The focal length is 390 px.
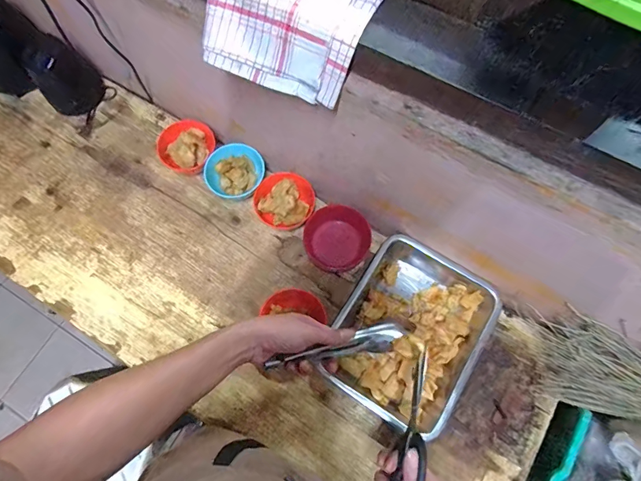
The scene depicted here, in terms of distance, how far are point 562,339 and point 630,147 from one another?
346mm

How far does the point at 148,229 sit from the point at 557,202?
660 millimetres

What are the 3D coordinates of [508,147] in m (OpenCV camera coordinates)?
(0.205, -0.101, 0.439)

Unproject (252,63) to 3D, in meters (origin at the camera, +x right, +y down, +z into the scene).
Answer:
(-0.082, -0.212, 0.462)

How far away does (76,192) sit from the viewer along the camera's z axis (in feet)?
2.448

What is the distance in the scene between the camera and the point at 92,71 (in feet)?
2.575

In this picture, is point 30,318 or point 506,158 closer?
point 506,158

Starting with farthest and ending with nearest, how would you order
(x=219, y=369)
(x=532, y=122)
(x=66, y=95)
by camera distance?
1. (x=66, y=95)
2. (x=219, y=369)
3. (x=532, y=122)

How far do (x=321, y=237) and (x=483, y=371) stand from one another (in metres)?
0.355

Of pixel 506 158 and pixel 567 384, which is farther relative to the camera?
pixel 567 384

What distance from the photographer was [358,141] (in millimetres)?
538

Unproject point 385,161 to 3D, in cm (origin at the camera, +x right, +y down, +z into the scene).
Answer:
(8.9, -11.1, 55.1)

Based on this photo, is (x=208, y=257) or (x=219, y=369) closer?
(x=219, y=369)

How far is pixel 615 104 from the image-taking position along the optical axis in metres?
0.336

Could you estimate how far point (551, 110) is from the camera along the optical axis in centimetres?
37.9

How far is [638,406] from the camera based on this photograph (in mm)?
606

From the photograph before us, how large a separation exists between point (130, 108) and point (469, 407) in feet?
2.853

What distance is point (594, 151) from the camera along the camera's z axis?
38.4 centimetres

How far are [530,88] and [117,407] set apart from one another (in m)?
0.505

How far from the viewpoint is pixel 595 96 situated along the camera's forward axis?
1.143ft

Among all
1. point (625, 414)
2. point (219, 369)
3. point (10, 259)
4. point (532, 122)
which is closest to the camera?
point (532, 122)

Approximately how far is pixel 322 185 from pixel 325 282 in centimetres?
17.7

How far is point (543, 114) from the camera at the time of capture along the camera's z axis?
0.385 meters
